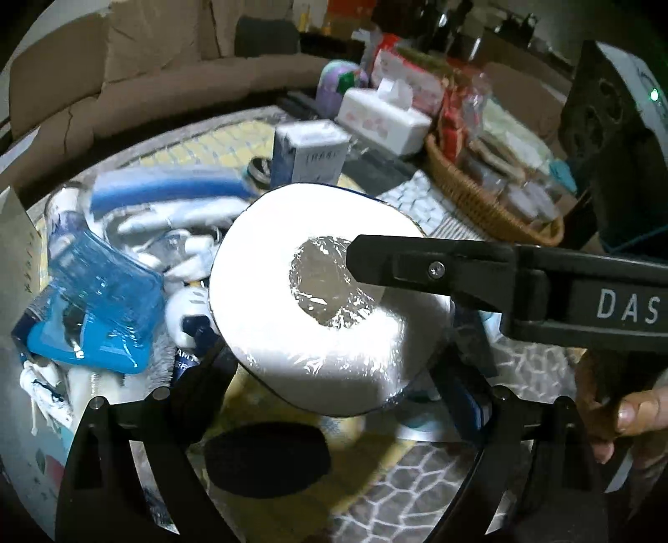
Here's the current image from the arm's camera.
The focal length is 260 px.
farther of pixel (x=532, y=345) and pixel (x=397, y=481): Pixel (x=532, y=345).
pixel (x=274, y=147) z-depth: 200 millimeters.
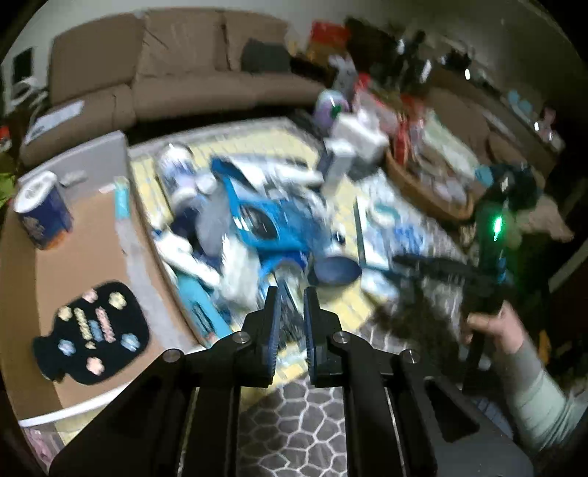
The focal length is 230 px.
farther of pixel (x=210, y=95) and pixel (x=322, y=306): Pixel (x=210, y=95).
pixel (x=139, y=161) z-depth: 414 millimeters.
